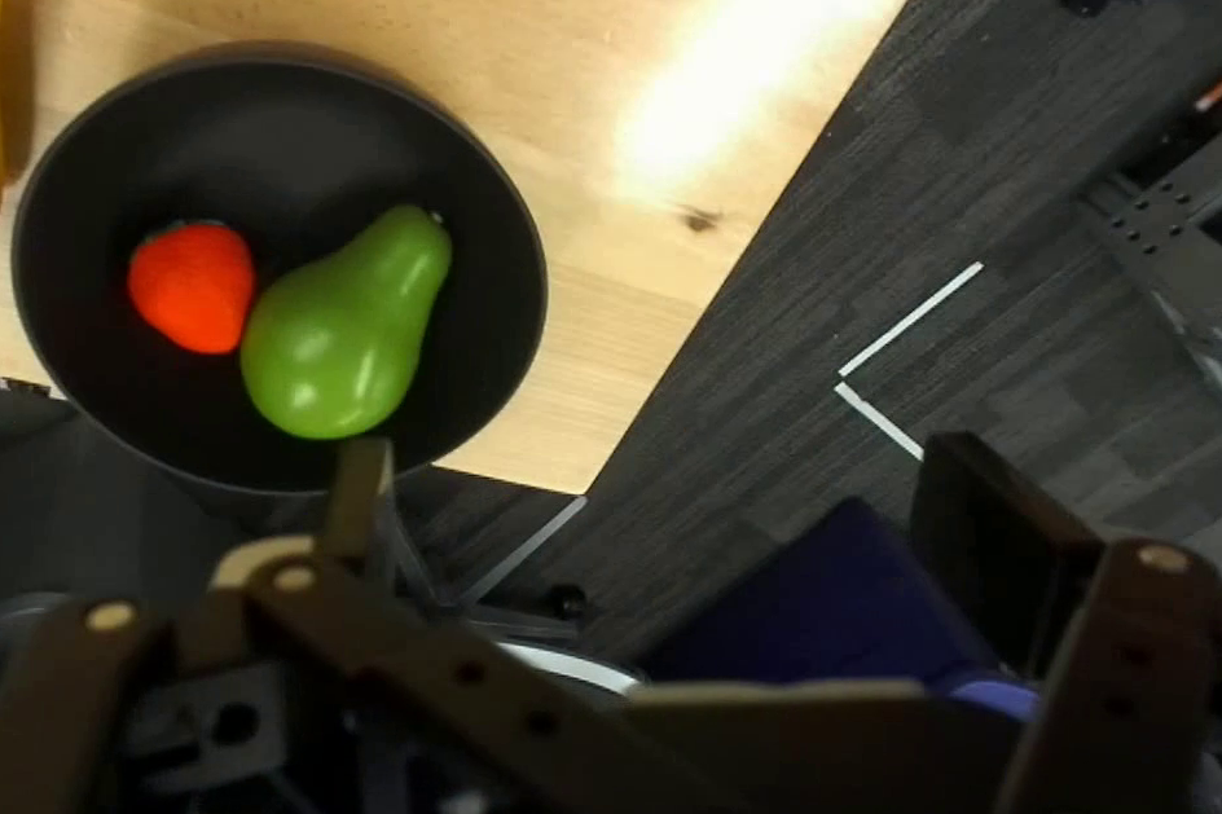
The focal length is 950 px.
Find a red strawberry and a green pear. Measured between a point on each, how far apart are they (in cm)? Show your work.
Red strawberry: pixel (190, 287), depth ≈ 36.2 cm
Green pear: pixel (344, 333), depth ≈ 35.9 cm
Offset in the image plane ≈ 6.2 cm
Depth offset = 36.2 - 35.9 = 0.3 cm
Total distance = √(offset in the image plane² + depth offset²) = √(6.2² + 0.3²) = 6.2 cm
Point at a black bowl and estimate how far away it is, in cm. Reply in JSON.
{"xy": [264, 126], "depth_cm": 35.0}
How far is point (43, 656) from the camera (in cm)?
9.6
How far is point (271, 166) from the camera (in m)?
0.362
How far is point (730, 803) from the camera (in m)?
0.071
